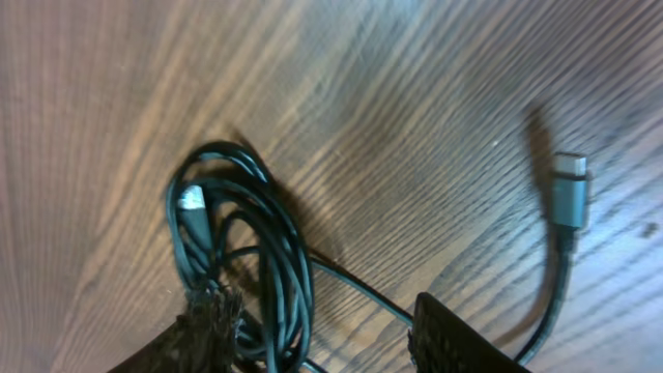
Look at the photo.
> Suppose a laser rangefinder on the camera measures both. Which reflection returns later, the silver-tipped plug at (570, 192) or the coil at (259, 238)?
the coil
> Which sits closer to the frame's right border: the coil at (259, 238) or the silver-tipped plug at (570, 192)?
the silver-tipped plug
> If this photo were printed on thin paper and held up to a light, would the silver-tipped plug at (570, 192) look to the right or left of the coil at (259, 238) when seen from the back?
left
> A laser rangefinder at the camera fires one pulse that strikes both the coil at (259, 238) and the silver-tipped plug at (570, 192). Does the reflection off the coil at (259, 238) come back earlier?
no
